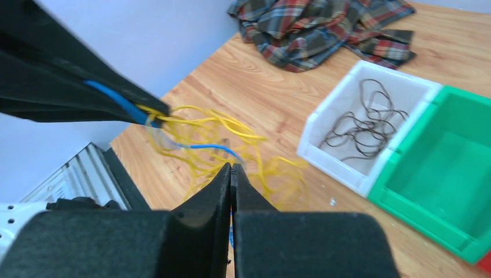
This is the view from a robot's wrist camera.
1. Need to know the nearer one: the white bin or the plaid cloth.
the white bin
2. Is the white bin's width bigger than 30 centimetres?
no
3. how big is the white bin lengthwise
18.4 centimetres
